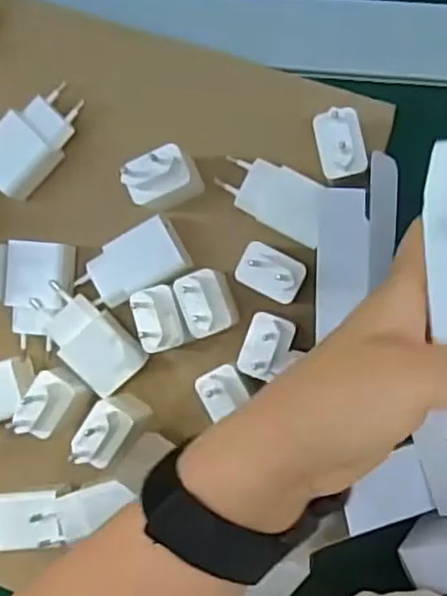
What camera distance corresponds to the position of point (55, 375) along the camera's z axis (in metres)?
0.437

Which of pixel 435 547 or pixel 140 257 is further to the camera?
pixel 140 257

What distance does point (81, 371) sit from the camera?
17.59 inches

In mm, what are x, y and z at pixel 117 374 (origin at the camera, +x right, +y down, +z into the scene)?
(-68, 51, 444)

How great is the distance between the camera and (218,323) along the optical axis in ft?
1.341

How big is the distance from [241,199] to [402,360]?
0.248m

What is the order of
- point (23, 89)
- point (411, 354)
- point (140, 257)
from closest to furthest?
point (411, 354) → point (140, 257) → point (23, 89)

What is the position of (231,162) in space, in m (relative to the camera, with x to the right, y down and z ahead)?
(0.006, -0.088, 0.445)

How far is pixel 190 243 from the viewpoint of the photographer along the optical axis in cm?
46.5

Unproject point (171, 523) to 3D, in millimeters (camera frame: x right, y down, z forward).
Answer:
(-18, 80, 238)

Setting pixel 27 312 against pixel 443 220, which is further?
pixel 27 312

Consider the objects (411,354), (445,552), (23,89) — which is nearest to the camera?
(411,354)

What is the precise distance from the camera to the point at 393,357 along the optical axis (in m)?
0.208

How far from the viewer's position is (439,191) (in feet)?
0.705

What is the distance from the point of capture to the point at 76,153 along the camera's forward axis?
481 mm

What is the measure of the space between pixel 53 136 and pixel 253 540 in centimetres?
31.1

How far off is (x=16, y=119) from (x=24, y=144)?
0.017 meters

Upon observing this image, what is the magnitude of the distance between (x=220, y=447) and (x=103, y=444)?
0.637 ft

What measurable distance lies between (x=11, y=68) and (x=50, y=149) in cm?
7.5

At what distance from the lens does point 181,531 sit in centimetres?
23.9

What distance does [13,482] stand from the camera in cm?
49.8

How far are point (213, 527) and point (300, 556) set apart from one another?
0.692 feet
